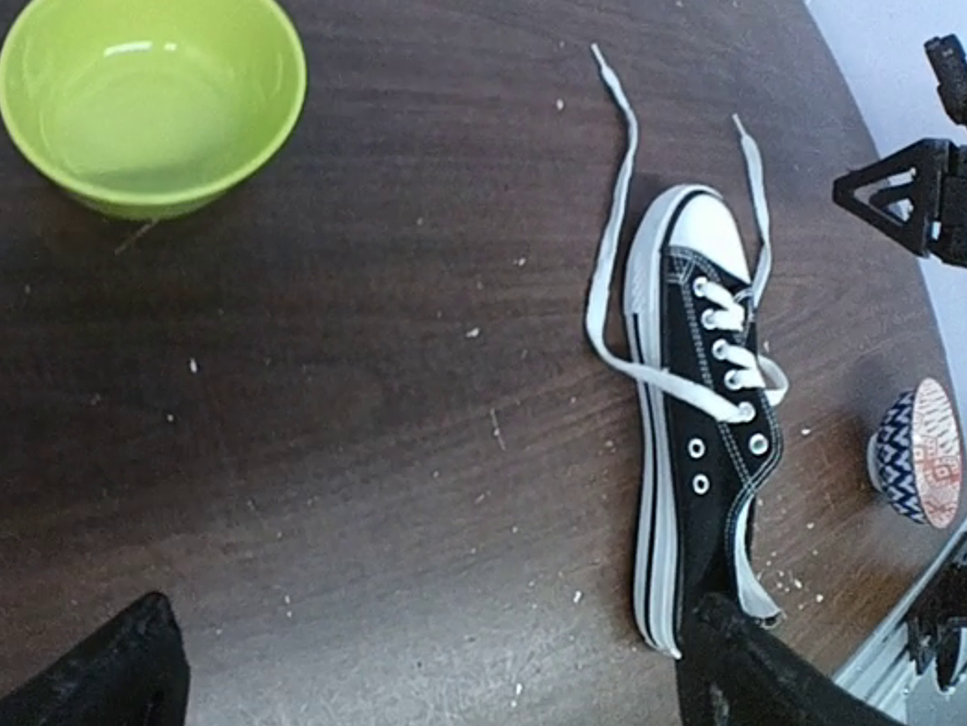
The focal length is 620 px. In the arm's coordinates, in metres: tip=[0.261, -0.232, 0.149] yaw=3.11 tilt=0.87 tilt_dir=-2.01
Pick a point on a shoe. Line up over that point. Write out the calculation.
Shoe: at (710, 389)
Where the gripper would land: (271, 577)
Offset right in the image ≈ 0.198 m
Offset up in the image ≈ 0.082 m
Image right, in the arm's axes = (cos(yaw), sin(yaw)) = (cos(3.11), sin(3.11)) = (-1.000, 0.032)
Image up, in the arm's axes = (-sin(yaw), cos(yaw)) = (-0.032, -1.000)
Move = offset right × image right + offset up × image up = 0.198 × (-1.000, 0.032) + 0.082 × (-0.032, -1.000) = (-0.201, -0.076) m
New position = tip + move = (0.261, -0.232) + (-0.201, -0.076) = (0.060, -0.308) m
Length of the move = √((-0.201)² + (-0.076)²) = 0.215 m
Lined up before the move (within 0.02 m)? 0.215 ≥ 0.02, so no
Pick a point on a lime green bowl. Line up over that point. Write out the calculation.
Lime green bowl: at (154, 75)
Where the gripper would land: (271, 577)
Offset right in the image ≈ -0.073 m
Offset up in the image ≈ 0.191 m
Image right, in the arm's axes = (cos(yaw), sin(yaw)) = (cos(3.11), sin(3.11)) = (-1.000, 0.032)
Image up, in the arm's axes = (-sin(yaw), cos(yaw)) = (-0.032, -1.000)
Move = offset right × image right + offset up × image up = -0.073 × (-1.000, 0.032) + 0.191 × (-0.032, -1.000) = (0.067, -0.193) m
New position = tip + move = (0.261, -0.232) + (0.067, -0.193) = (0.328, -0.425) m
Length of the move = √(0.067² + (-0.193)²) = 0.204 m
Lined up before the move (within 0.02 m)? 0.204 ≥ 0.02, so no
